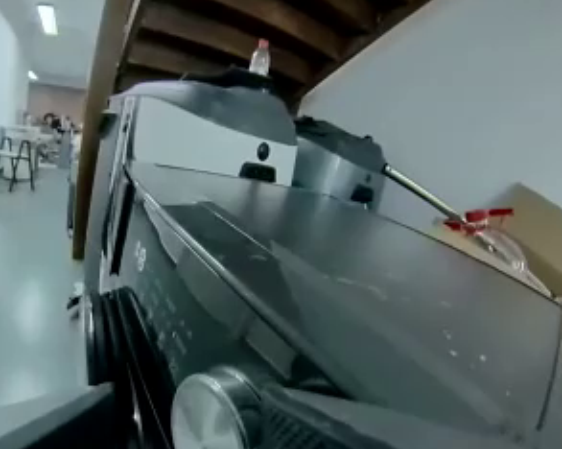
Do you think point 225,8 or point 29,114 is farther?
point 29,114

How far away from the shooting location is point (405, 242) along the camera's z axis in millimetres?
343

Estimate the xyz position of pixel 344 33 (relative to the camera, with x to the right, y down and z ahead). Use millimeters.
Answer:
(434, -1139, 1648)

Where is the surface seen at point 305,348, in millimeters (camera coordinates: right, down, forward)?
(11, 45, 104)

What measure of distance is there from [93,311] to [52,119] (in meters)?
4.210

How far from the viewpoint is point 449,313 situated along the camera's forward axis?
0.165m

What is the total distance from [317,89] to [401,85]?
59.7 centimetres

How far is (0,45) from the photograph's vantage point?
1.926m

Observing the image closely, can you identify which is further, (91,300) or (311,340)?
(91,300)

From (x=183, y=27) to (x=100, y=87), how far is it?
589 millimetres

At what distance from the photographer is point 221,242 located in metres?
0.175

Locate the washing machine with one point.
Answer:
[384,277]

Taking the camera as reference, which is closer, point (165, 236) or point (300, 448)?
point (300, 448)

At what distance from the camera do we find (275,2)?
1.343m

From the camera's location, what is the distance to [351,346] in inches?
4.39

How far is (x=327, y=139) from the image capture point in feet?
4.056

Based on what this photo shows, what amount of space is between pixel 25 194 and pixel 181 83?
2.966m

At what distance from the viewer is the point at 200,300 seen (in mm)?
153

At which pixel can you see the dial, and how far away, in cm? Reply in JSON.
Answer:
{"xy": [215, 444], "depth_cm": 9.8}
